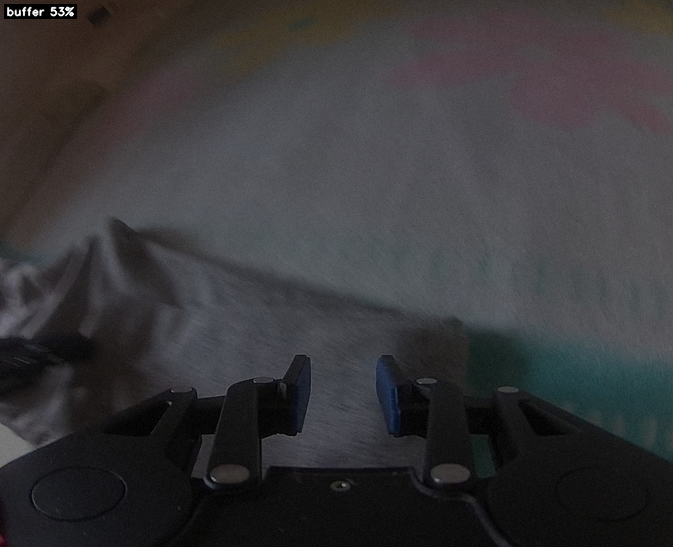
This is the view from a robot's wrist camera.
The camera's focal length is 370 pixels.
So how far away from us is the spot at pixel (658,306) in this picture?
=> 16 centimetres
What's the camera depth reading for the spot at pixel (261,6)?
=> 61 centimetres
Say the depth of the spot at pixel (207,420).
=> 9 centimetres
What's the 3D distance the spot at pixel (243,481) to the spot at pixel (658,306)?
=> 23 centimetres
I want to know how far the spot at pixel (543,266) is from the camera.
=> 20 centimetres
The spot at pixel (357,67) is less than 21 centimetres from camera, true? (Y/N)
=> N
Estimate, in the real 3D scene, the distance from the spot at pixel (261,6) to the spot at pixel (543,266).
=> 73 centimetres
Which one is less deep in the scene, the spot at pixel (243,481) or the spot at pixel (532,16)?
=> The spot at pixel (243,481)
